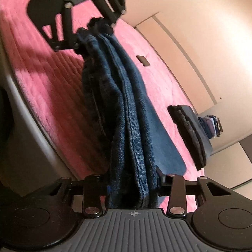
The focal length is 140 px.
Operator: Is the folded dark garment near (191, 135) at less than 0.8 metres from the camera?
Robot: Yes
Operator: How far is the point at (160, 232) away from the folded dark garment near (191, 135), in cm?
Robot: About 64.9 centimetres
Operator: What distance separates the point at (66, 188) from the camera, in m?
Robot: About 0.076 metres
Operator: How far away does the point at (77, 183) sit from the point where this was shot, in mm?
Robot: About 88 millimetres
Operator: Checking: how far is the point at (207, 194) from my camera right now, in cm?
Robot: About 6.4 centimetres
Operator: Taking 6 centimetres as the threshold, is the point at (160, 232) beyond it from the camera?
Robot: No
